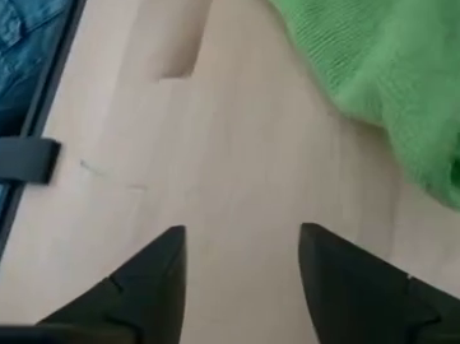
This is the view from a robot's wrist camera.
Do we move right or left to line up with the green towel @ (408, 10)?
Right
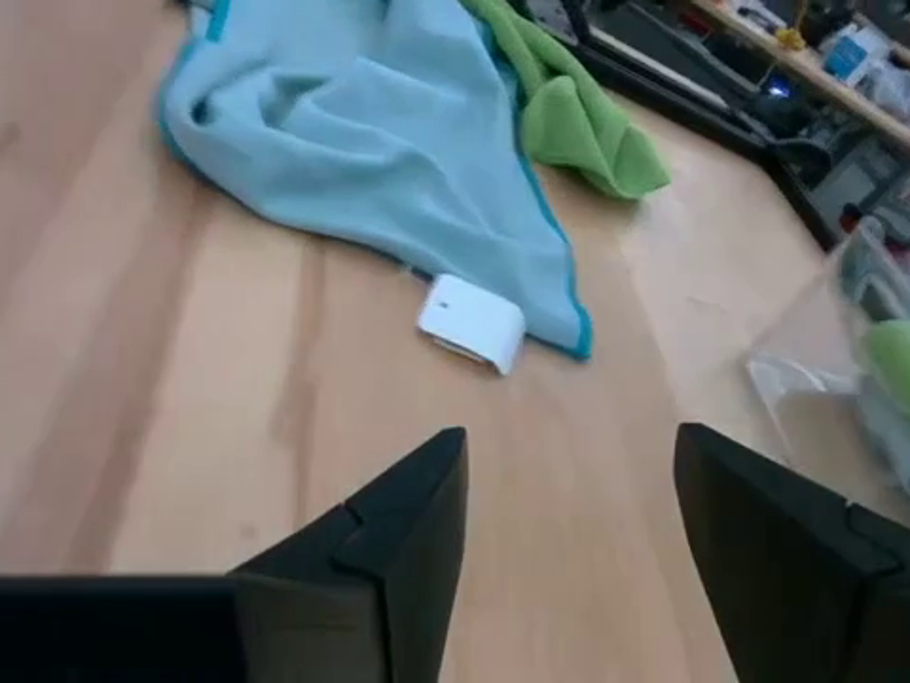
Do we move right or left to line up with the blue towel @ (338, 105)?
Left
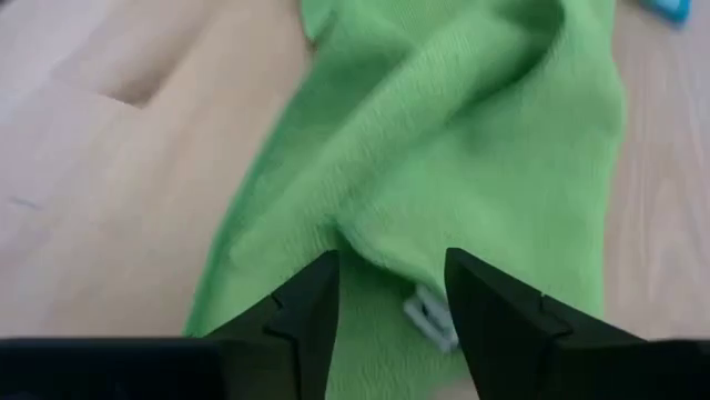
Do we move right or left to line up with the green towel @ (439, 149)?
Right
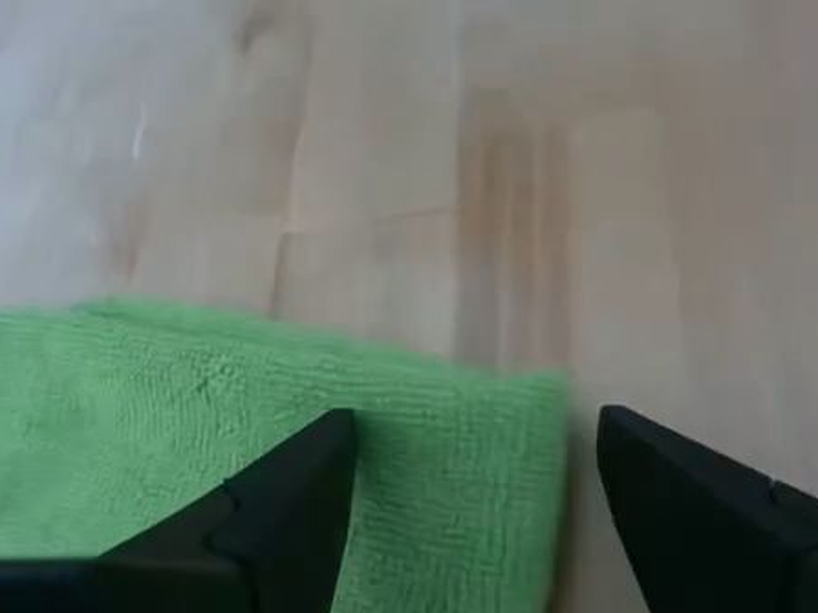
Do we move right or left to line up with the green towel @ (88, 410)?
Left
